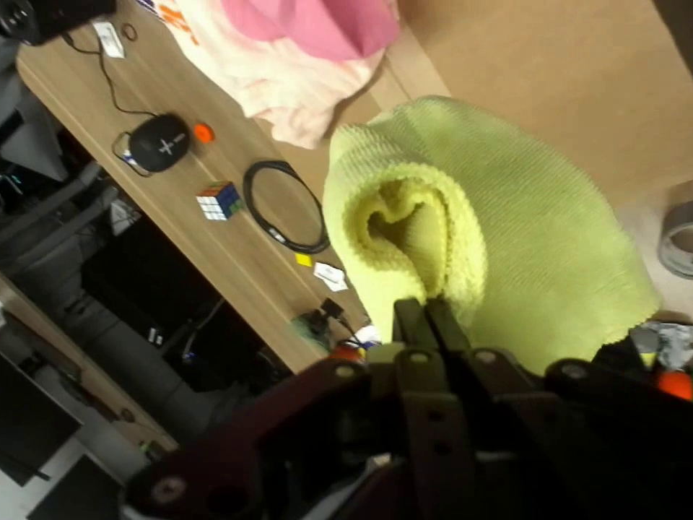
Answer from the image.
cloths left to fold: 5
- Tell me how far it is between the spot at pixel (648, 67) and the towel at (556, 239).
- Taking depth into account, the spot at pixel (648, 67) and the towel at (556, 239) are 10.1 inches apart.
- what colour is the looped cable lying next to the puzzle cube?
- the looped cable is black.
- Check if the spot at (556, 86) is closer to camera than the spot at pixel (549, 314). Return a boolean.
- False
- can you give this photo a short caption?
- a gripper holding up a cloth above a cluttered desk.
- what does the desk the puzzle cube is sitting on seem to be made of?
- it looks like wood, or a wood-effect laminate.
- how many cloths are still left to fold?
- there are 5 cloths left to fold.
